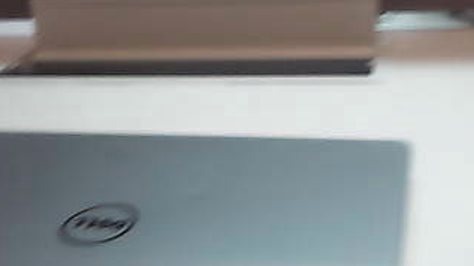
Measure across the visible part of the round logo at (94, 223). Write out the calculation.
Physical span ≈ 4.0 cm
Endpoints: (63, 223), (135, 223)
Span in pixels = 135 - 63 = 72 px
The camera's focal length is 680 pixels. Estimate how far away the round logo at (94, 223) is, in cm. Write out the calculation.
Depth = focal length · physical span / span in pixels = 680 · 4.0 / 72 = 37.8 cm
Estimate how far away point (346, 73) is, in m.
0.613
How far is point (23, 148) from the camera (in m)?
0.462
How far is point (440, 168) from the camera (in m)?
0.440
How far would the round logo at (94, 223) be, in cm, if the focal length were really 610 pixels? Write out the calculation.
Depth = focal length · physical span / span in pixels = 610 · 4.0 / 72 = 33.9 cm
